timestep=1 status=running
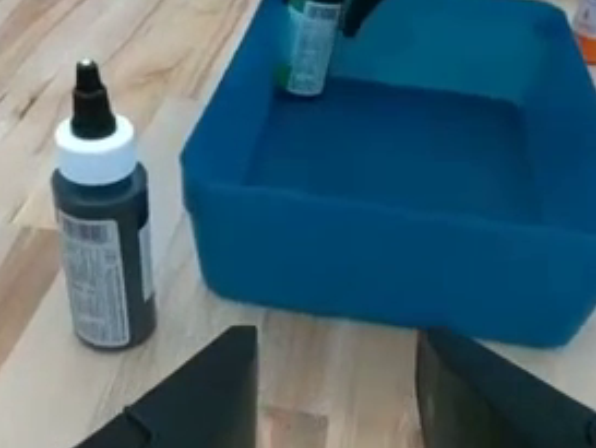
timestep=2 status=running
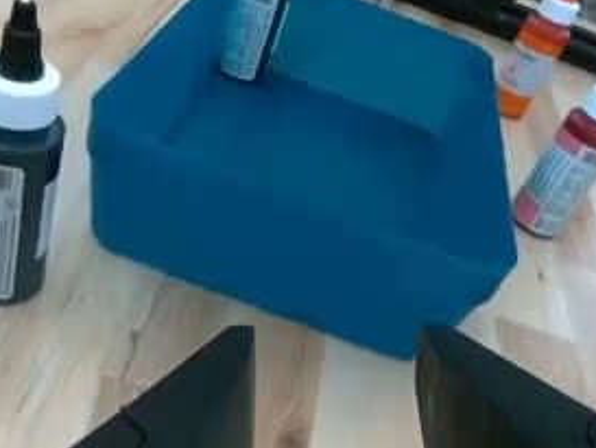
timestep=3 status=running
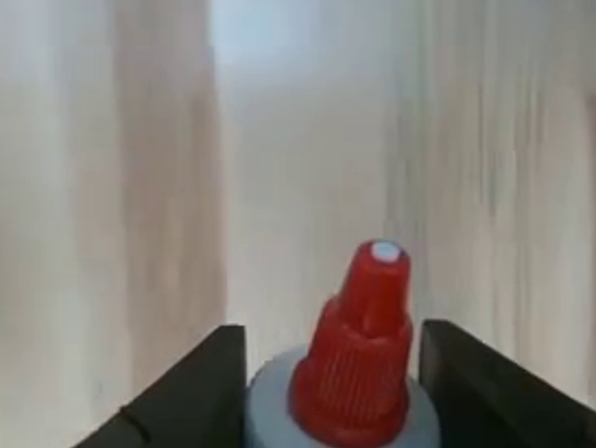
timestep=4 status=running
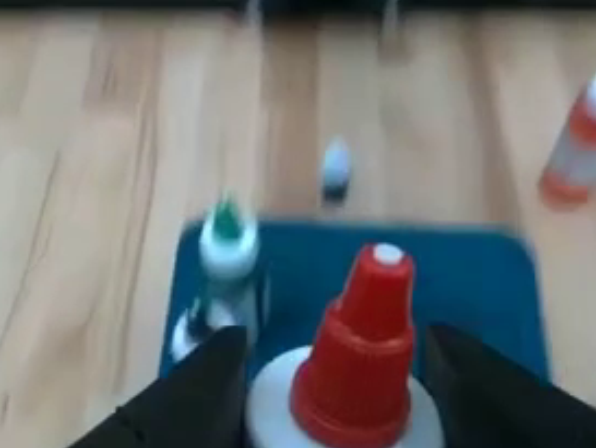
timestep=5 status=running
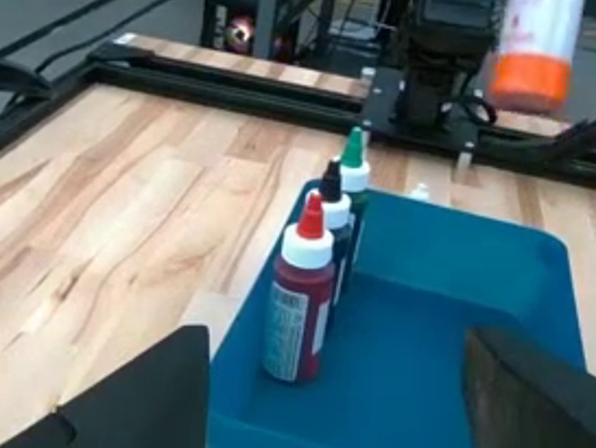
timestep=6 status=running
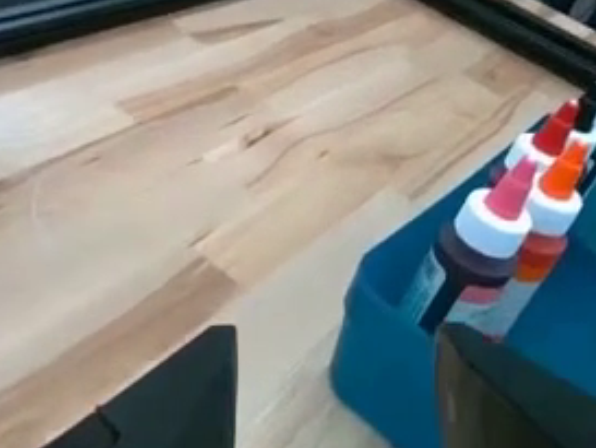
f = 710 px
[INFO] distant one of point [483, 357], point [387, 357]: Point [387, 357].
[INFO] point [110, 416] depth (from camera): 74 mm.
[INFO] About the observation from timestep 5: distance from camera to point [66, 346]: 429 mm.
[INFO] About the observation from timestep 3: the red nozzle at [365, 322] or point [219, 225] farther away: Point [219, 225].
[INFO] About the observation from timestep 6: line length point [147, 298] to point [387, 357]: 116 mm.
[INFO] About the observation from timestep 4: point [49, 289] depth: 432 mm.
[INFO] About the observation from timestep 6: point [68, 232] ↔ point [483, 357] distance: 286 mm.
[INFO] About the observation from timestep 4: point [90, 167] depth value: 485 mm.
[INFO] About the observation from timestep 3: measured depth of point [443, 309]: 192 mm.
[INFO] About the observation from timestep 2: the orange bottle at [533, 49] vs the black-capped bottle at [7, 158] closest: The black-capped bottle.
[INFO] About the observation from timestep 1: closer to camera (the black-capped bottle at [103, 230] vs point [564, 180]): The black-capped bottle at [103, 230].
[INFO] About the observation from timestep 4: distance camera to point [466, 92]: 529 mm.
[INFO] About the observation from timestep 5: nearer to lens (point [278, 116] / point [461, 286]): Point [461, 286].
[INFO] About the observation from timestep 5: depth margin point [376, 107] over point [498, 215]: 113 mm.
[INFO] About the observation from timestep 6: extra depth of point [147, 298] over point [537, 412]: 250 mm.
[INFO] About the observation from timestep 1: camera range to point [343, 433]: 267 mm.
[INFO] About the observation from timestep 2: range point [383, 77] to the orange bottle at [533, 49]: 135 mm.
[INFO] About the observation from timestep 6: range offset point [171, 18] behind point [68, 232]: 202 mm.
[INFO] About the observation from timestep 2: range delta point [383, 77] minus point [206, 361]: 410 mm.
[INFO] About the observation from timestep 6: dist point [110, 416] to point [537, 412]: 45 mm.
